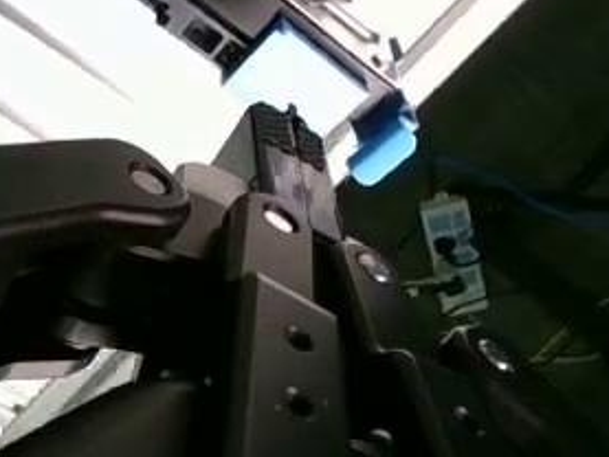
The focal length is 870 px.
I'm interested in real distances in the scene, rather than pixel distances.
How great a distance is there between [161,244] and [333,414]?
3.8 centimetres

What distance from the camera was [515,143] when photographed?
1.361 m

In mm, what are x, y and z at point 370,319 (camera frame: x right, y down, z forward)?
(8, 12, 116)

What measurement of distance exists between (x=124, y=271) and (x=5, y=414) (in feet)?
1.311

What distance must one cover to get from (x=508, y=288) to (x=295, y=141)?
1379mm

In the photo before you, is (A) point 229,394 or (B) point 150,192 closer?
(A) point 229,394

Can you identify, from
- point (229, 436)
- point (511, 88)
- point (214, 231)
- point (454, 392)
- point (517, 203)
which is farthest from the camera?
point (517, 203)

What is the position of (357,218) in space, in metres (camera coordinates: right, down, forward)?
(0.083, -0.016, 1.434)

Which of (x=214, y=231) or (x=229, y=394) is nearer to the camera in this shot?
(x=229, y=394)

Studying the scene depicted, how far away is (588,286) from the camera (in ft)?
4.906

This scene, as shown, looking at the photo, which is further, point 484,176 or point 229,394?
point 484,176

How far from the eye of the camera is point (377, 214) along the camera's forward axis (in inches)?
56.40

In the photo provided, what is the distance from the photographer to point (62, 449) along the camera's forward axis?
0.075 metres

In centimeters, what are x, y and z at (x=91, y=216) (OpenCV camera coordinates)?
(-2.5, -0.1, 10.1)

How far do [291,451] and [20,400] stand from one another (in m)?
0.423

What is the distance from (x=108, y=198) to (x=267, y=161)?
0.155 feet

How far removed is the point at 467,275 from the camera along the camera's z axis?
1.474 m

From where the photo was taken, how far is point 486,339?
4.97 inches

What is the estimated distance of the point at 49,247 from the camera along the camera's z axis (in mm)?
99

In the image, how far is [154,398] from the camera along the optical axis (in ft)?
0.282

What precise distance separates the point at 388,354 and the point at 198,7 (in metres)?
0.104

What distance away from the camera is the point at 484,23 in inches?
13.97

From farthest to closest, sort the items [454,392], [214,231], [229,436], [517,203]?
[517,203] > [214,231] > [454,392] > [229,436]
